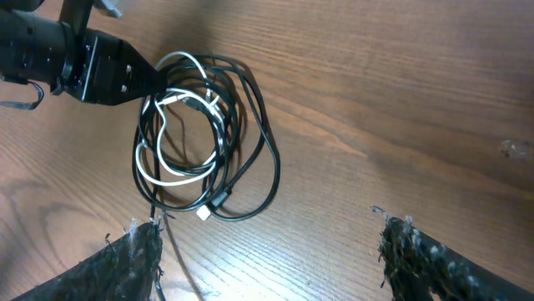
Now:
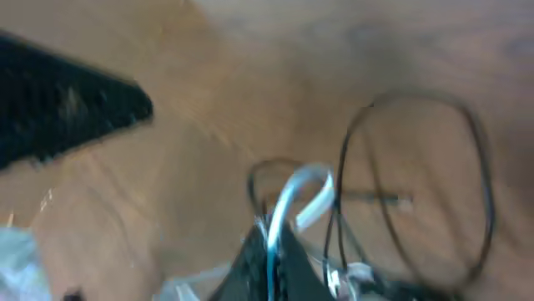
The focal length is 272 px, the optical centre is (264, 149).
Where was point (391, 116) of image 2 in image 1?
[219, 12]
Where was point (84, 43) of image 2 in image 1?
out of view
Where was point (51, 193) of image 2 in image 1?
out of view
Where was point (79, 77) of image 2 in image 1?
moved
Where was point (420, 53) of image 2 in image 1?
out of view
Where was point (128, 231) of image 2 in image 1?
out of view
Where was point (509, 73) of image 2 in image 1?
out of view
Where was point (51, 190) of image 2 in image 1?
out of view
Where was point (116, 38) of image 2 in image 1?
out of view
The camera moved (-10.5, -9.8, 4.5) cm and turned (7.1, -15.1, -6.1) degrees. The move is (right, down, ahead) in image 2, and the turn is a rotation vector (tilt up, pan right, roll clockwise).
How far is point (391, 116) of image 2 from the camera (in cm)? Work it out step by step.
In image 1: (219, 12)
Lens distortion: small
Without the rotation = (219, 12) rotated by (-7.1, 15.1, 6.1) degrees = (304, 52)
Disparity in x = 304 - 391 = -87 px
Pixels from centre = 304 - 264 = 40 px
Depth = (focal length * move right - pixels from centre * move ahead) / disparity = (272 * (-10.5) - 40 * 4.5) / (-87) = (-2856 - 180) / (-87) = -3036 / (-87) = 34.9 cm
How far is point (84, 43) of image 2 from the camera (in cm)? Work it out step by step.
In image 1: out of view, so can't triangulate
Depth ~ 69.8 cm
